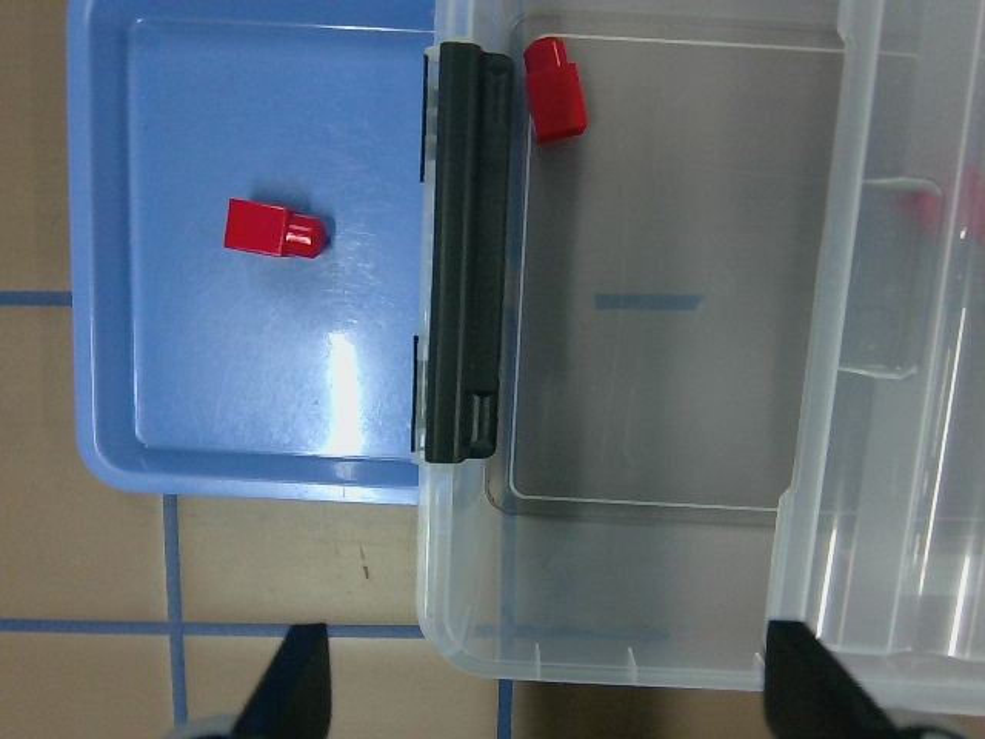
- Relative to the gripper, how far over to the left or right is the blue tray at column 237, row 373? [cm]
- I'd say 18.9 cm left.
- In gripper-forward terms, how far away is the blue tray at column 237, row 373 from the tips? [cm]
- It's 33.0 cm.
